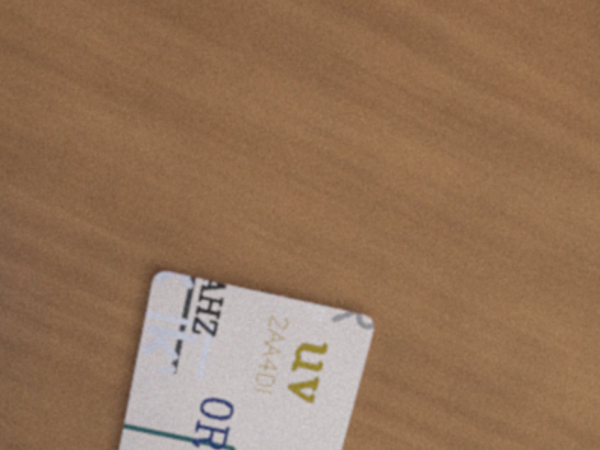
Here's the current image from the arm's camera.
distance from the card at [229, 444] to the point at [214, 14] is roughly 10.2 centimeters
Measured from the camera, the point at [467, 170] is 15.9 centimeters away.
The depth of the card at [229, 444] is 16.8 centimeters.
